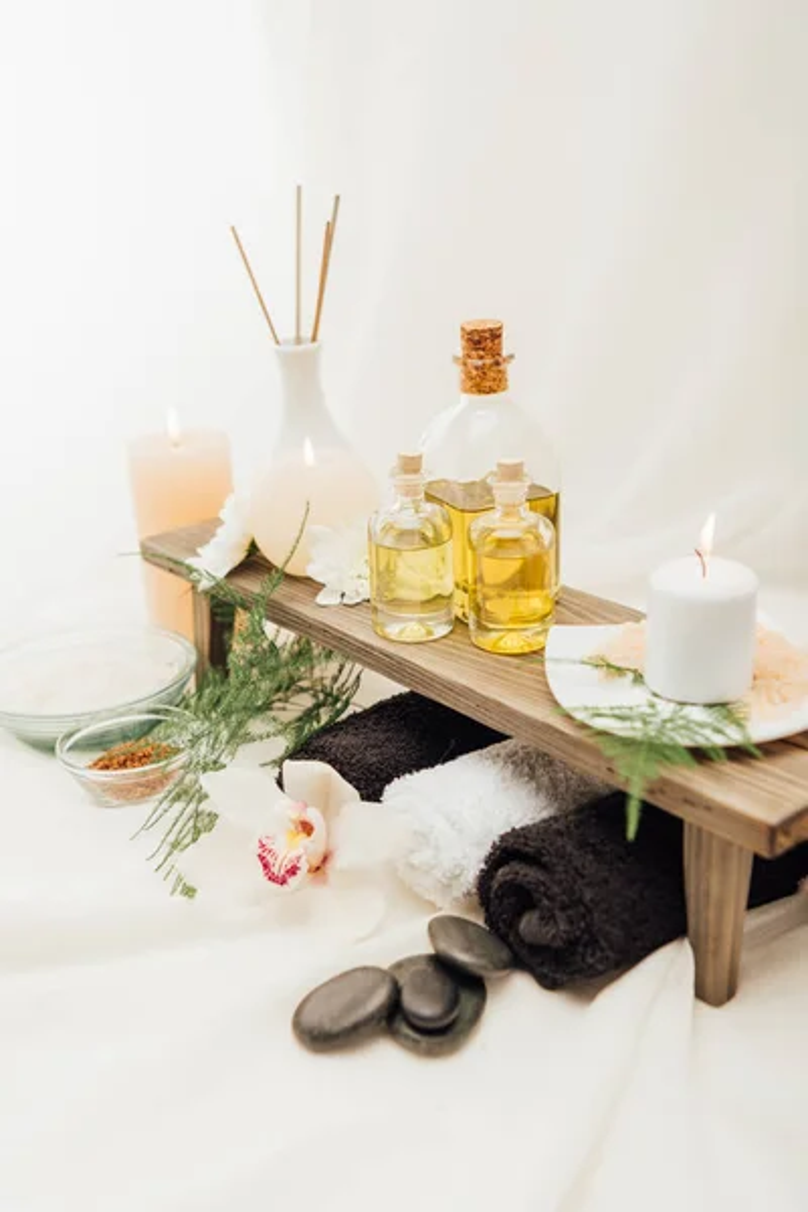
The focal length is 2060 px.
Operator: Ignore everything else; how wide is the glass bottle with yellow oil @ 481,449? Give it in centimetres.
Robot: Approx. 8 cm.
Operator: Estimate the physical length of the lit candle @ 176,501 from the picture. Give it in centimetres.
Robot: Approx. 17 cm.
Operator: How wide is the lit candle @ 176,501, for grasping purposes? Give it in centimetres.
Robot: Approx. 7 cm.
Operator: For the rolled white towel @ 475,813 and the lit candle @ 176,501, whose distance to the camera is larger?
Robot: The lit candle.
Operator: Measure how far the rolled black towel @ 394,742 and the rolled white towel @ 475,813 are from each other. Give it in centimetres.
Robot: Approx. 11 cm.
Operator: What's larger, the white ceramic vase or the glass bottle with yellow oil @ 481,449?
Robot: The glass bottle with yellow oil.
